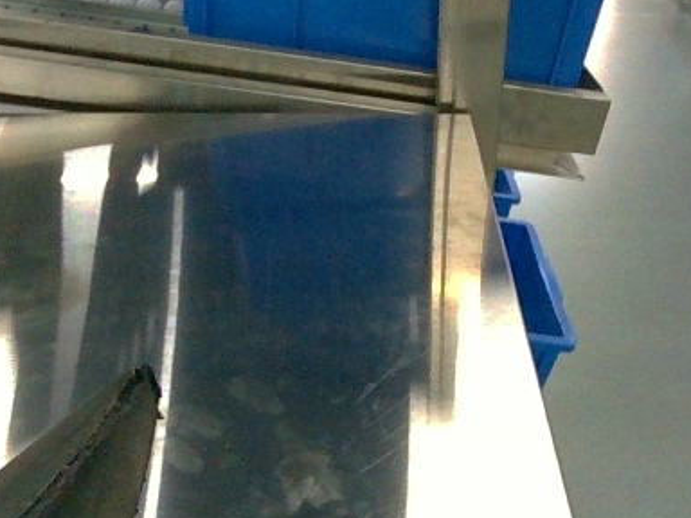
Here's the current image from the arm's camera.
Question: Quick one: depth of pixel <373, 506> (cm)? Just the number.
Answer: 33.3

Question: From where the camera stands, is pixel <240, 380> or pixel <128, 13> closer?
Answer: pixel <240, 380>

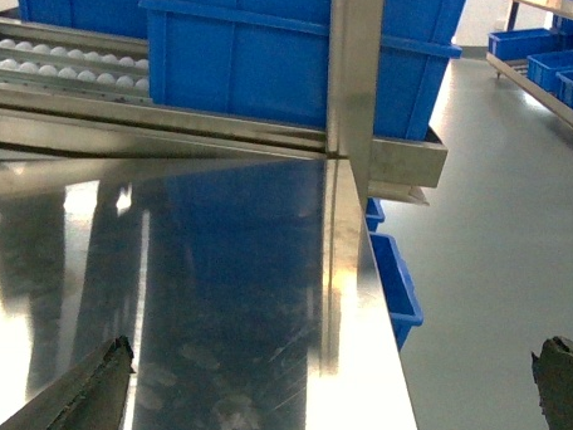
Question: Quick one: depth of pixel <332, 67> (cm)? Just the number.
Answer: 68.8

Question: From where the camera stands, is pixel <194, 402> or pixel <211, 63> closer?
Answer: pixel <194, 402>

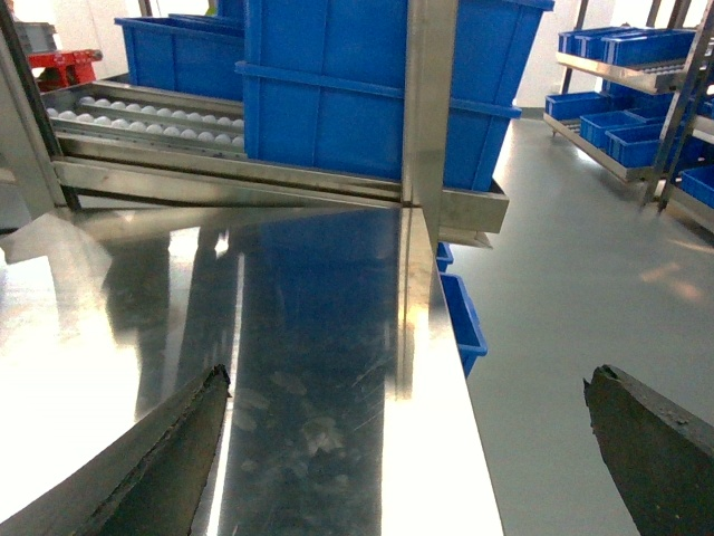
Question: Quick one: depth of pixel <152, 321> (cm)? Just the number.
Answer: 47.0

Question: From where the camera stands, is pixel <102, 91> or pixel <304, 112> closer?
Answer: pixel <304, 112>

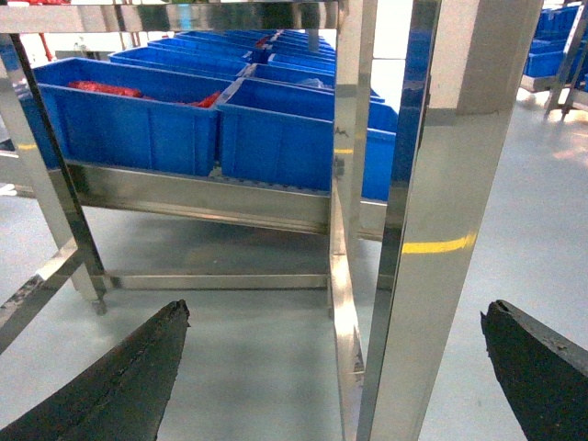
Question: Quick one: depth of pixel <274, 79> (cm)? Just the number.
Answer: 142.4

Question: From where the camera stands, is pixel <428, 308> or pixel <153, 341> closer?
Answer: pixel <153, 341>

